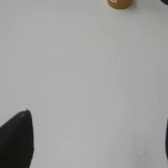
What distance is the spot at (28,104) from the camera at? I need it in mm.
about 350 millimeters
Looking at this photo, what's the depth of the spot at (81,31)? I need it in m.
about 0.434 meters
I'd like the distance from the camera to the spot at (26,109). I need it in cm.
about 34.4 centimeters
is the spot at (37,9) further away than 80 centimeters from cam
no
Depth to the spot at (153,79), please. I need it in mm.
about 373 millimeters
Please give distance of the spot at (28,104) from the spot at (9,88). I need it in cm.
about 4.2 centimeters
